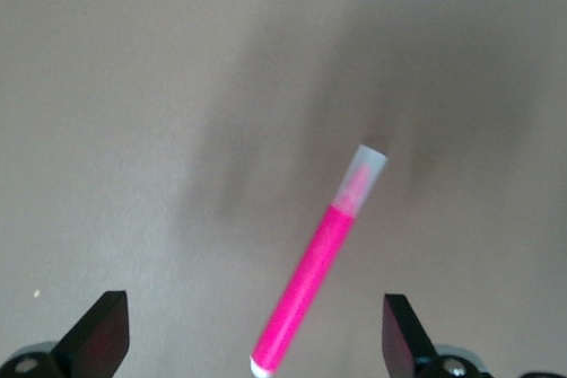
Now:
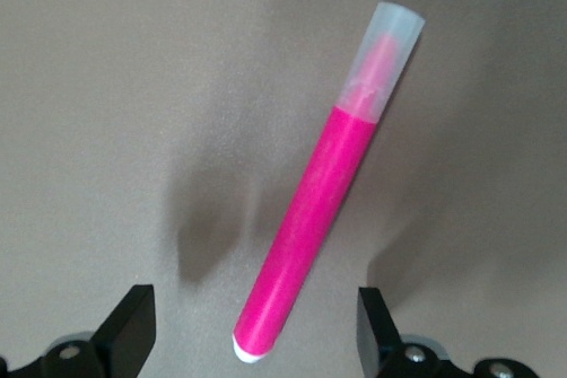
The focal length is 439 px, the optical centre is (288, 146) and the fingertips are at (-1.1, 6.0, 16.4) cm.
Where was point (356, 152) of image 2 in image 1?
[344, 235]
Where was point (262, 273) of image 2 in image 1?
[278, 308]
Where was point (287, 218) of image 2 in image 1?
[297, 276]
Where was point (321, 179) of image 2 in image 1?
[321, 252]
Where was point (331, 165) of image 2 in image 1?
[328, 243]
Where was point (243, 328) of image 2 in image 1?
[260, 352]
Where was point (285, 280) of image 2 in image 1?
[296, 318]
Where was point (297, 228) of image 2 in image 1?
[304, 282]
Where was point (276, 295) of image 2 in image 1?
[289, 324]
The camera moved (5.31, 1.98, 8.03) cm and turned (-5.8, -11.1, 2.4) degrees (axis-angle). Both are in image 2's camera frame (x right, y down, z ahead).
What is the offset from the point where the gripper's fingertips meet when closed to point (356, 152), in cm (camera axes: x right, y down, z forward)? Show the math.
Match in image 1: (344, 235)
Lens distortion: small
With the camera's turn undone = (344, 235) rotated by (5.8, 11.1, -2.4) degrees = (435, 188)
Disparity in x = 435 - 356 = 79 px
Pixels from centre = 435 - 288 = 147 px
Depth = (focal length × move right - pixels from centre × move ahead) / disparity = (439 × 5.31 - 147 × 8.03) / 79 = (2331.09 - 1180.41) / 79 = 1150.68 / 79 = 14.6 cm
Right of the camera = (x - centre x) × depth / focal length = (356 - 288) × 14.6 / 439 = 2.3 cm
Down from the camera = (y - centre y) × depth / focal length = (152 - 146) × 14.6 / 439 = 0.2 cm
From the fingertips = (right, down, depth) - fingertips = (2.3, 0.2, 14.6) - (-1.1, 6.0, 16.4) = (3.4, -5.8, -1.8) cm
Would the fingertips close on that exact spot? no
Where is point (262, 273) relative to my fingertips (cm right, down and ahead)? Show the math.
Match in image 1: (278, 308)
Lens distortion: small
With the camera's turn undone = (278, 308) rotated by (5.8, 11.1, -2.4) degrees = (369, 260)
Disparity in x = 369 - 262 = 107 px
Pixels from centre = 369 - 288 = 81 px
Depth = (focal length × move right - pixels from centre × move ahead) / disparity = (439 × 5.31 - 81 × 8.03) / 107 = (2331.09 - 650.43) / 107 = 1680.66 / 107 = 15.7 cm
Right of the camera = (x - centre x) × depth / focal length = (262 - 288) × 15.7 / 439 = -0.9 cm
Down from the camera = (y - centre y) × depth / focal length = (273 - 146) × 15.7 / 439 = 4.5 cm
From the fingertips = (right, down, depth) - fingertips = (-0.9, 4.5, 15.7) - (-1.1, 6.0, 16.4) = (0.2, -1.5, -0.7) cm
Would the fingertips close on that exact spot? maybe
